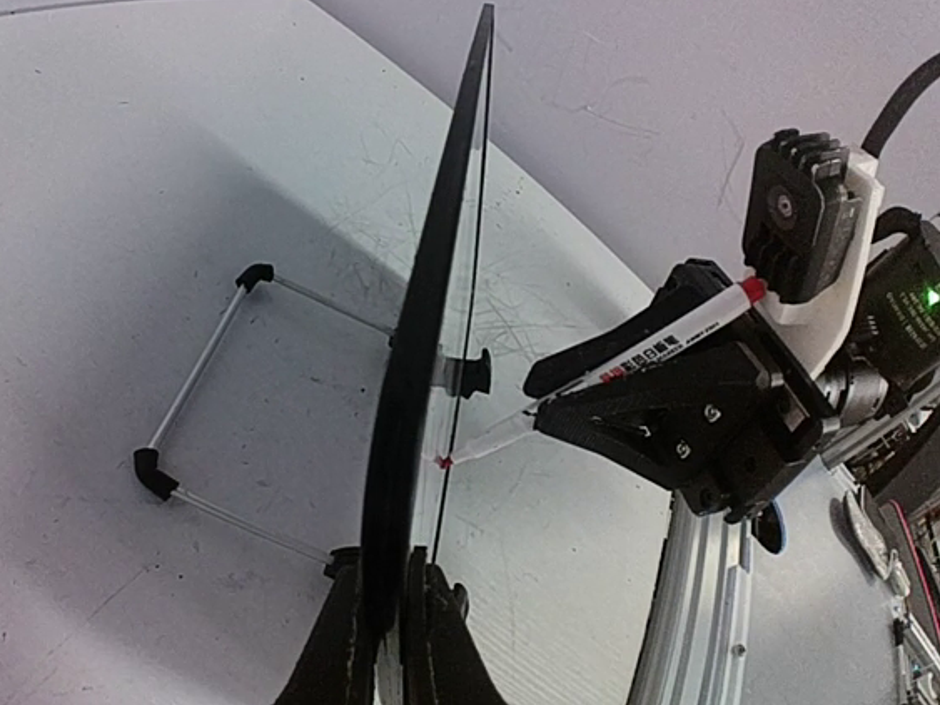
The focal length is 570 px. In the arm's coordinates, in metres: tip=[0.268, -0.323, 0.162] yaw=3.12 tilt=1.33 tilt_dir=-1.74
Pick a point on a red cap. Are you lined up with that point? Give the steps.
Red cap: pixel (755, 289)
Spot straight below the gripper: (203, 679)
Error right in the image ≈ 0.108 m
Error up in the image ≈ 0.088 m
Image right, in the arm's axes = (cos(yaw), sin(yaw)) = (cos(3.12), sin(3.12)) = (-1.000, 0.022)
Image up, in the arm's axes = (-sin(yaw), cos(yaw)) = (-0.022, -1.000)
Move = error right · image right + error up · image up = 0.108 · (-1.000, 0.022) + 0.088 · (-0.022, -1.000) = (-0.110, -0.086) m
Target = tip + move = (0.268, -0.323) + (-0.110, -0.086) = (0.158, -0.409) m
Length of the move = √((-0.110)² + (-0.086)²) = 0.140 m
Lined up (within 0.02 m)? 0.140 ≥ 0.02, so no
